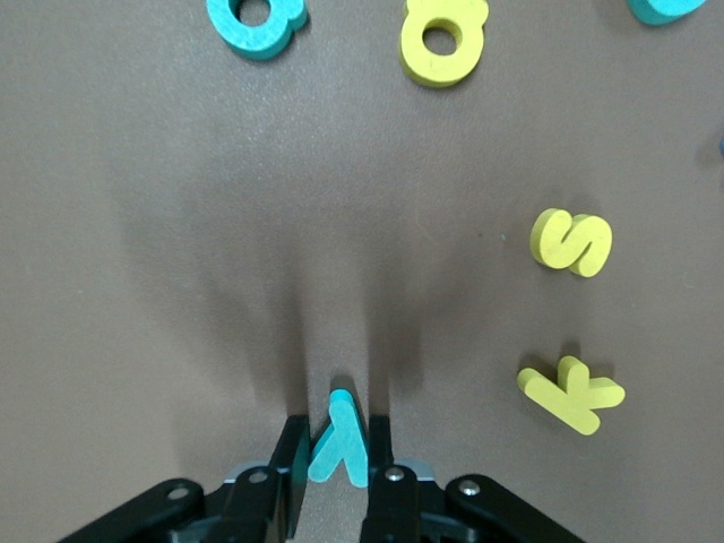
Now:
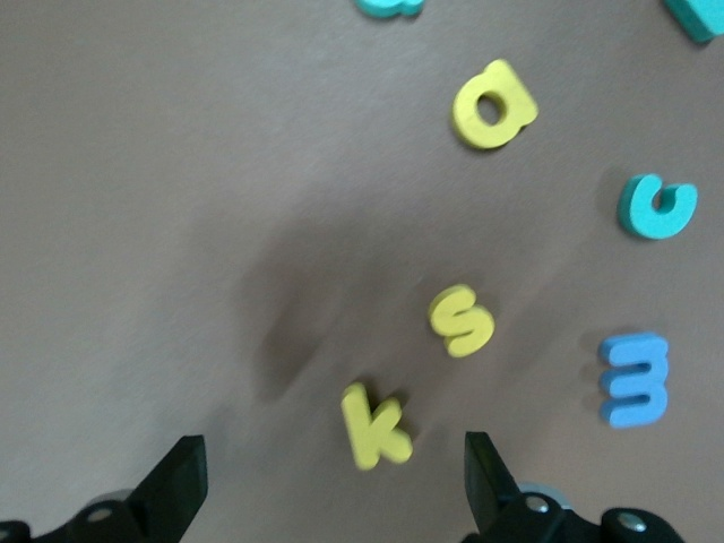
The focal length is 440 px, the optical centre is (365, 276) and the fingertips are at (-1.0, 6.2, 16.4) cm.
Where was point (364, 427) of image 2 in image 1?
[562, 399]
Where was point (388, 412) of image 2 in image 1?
[573, 372]
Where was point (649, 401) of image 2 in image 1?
out of view
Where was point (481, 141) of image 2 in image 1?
[458, 72]
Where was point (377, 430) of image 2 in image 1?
[576, 394]
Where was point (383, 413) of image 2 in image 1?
[569, 376]
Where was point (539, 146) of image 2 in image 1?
[510, 28]
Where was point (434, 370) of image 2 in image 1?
[582, 301]
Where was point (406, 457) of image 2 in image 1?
[622, 394]
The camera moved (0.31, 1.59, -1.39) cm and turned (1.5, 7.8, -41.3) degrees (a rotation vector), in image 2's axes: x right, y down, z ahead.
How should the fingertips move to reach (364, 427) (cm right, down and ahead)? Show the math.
Match in image 1: (562, 399)
Lens distortion: small
Corrected for the turn = (562, 399) rotated by (-1.5, -7.8, 41.3) degrees = (372, 484)
Parallax in y = 484 - 427 = 57 px
Pixels from centre = 484 - 276 = 208 px
Depth = (focal length × move down - pixels from centre × move ahead) / parallax = (440 × 1.59 - 208 × (-1.39)) / 57 = (699.6 - (-289.12)) / 57 = 988.72 / 57 = 17.3 cm
Right of the camera = (x - centre x) × depth / focal length = (364 - 365) × 17.3 / 440 = 0.0 cm
Down from the camera = (y - centre y) × depth / focal length = (427 - 276) × 17.3 / 440 = 5.9 cm
From the fingertips = (right, down, depth) - fingertips = (0.0, 5.9, 17.3) - (-1.0, 6.2, 16.4) = (1.0, -0.3, 0.9) cm
Would closing now pinch that exact spot? maybe
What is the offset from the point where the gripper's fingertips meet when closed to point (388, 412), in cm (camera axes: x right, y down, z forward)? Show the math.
Match in image 1: (573, 372)
Lens distortion: small
Corrected for the turn = (573, 372) rotated by (-1.5, -7.8, 41.3) degrees = (397, 469)
Parallax in y = 469 - 412 = 57 px
Pixels from centre = 469 - 276 = 193 px
Depth = (focal length × move down - pixels from centre × move ahead) / parallax = (440 × 1.59 - 193 × (-1.39)) / 57 = (699.6 - (-268.27)) / 57 = 967.87 / 57 = 17.0 cm
Right of the camera = (x - centre x) × depth / focal length = (388 - 365) × 17.0 / 440 = 0.9 cm
Down from the camera = (y - centre y) × depth / focal length = (412 - 276) × 17.0 / 440 = 5.3 cm
From the fingertips = (right, down, depth) - fingertips = (0.9, 5.3, 17.0) - (-1.0, 6.2, 16.4) = (1.9, -0.9, 0.6) cm
Would closing now pinch that exact spot? maybe
